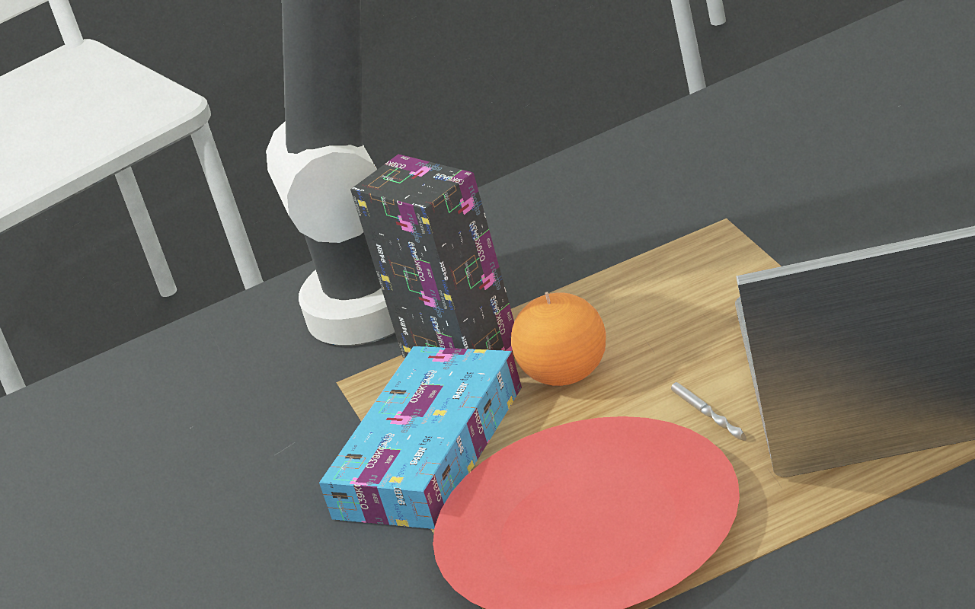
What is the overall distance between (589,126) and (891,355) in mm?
2150

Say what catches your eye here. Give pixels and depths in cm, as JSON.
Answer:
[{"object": "plate", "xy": [586, 516], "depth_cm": 150.5}]

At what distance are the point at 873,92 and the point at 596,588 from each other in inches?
27.63

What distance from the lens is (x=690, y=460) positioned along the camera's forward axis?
4.982 ft

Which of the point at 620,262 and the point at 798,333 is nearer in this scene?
the point at 798,333

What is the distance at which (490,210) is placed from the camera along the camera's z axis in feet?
6.297

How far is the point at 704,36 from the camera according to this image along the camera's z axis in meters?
3.703

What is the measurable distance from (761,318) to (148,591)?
0.523m

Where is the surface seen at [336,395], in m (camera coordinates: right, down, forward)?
(-0.126, 0.076, 1.723)

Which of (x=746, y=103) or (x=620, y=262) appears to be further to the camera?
(x=746, y=103)

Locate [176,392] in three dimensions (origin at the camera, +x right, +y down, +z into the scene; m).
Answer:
(-0.269, 0.076, 1.784)

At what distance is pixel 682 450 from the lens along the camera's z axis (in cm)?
152.9

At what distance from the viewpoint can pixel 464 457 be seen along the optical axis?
62.13 inches

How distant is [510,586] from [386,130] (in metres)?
2.303

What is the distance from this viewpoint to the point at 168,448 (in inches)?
67.51

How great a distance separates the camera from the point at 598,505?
151.2cm

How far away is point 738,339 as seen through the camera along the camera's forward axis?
5.425 ft

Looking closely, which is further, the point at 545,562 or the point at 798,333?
the point at 545,562
